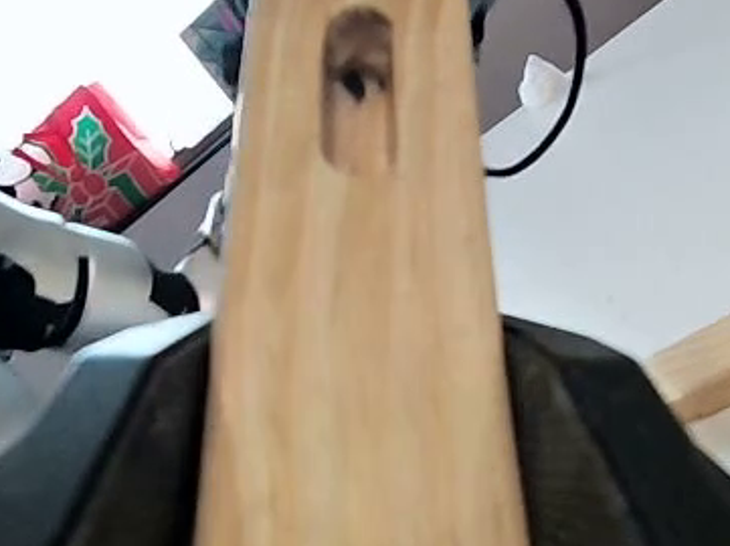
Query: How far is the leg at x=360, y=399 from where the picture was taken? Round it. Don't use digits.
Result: Eight centimetres
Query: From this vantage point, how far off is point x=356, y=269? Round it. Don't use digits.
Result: Nine centimetres
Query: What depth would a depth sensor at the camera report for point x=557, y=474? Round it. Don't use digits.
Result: Seven centimetres
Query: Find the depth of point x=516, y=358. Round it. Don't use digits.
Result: Eight centimetres
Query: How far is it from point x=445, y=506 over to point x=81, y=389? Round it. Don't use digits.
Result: Four centimetres
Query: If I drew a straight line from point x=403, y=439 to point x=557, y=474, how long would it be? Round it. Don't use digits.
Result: Two centimetres
